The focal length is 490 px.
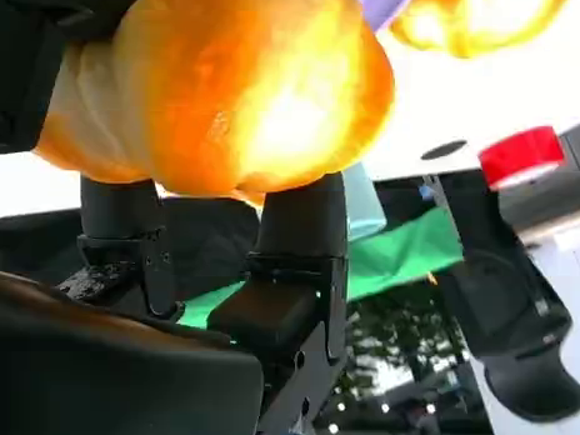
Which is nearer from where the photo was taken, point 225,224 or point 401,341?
point 225,224

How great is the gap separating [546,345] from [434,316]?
3.323m

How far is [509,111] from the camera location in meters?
0.502

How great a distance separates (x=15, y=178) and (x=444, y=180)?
1.168 metres

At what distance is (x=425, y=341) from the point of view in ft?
14.742

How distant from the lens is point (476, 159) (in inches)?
26.24

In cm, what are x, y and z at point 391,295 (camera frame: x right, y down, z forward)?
(95.6, 74.0, 464.4)

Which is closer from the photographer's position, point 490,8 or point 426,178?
point 490,8

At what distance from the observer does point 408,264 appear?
1059mm

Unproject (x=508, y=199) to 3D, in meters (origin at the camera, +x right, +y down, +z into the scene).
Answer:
(0.745, -0.061, 1.706)

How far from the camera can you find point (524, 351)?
1249mm

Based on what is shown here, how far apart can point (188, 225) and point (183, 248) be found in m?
0.044

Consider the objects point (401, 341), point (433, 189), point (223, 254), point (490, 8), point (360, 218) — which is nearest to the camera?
point (490, 8)

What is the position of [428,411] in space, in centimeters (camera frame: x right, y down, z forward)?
(135.5, 191.6, 478.8)

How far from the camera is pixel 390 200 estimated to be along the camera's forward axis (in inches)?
40.68

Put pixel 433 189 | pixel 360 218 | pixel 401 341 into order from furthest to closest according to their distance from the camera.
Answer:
pixel 401 341 > pixel 433 189 > pixel 360 218

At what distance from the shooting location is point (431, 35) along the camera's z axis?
0.841 ft

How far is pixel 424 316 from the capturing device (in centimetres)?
450.2

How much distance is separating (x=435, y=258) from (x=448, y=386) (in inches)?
163.92

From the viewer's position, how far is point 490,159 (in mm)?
617

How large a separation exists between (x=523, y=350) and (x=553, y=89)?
0.964 meters

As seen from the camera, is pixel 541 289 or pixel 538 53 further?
pixel 541 289

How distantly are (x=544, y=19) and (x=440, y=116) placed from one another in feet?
0.706
